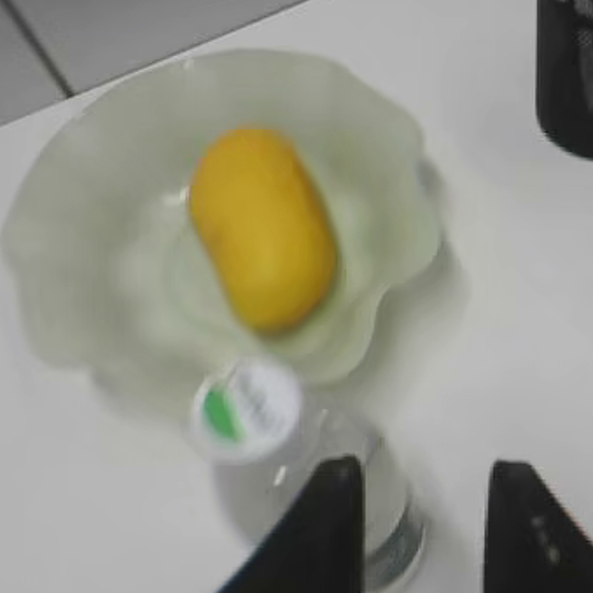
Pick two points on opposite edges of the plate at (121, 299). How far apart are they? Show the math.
Actual span: about 19.5 cm
Opposite edges: (17, 281), (421, 180)
Apparent span = sqrt((421 - 17)^2 + (281 - 180)^2) = 416 px
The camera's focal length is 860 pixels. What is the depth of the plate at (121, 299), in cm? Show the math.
Depth = focal length * actual span / apparent span = 860 * 19.5 / 416 = 40.3 cm
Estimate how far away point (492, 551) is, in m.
0.108
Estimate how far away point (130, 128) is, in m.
0.457
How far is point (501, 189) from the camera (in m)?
0.456
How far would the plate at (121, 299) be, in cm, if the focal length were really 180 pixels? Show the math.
Depth = focal length * actual span / apparent span = 180 * 19.5 / 416 = 8.4 cm
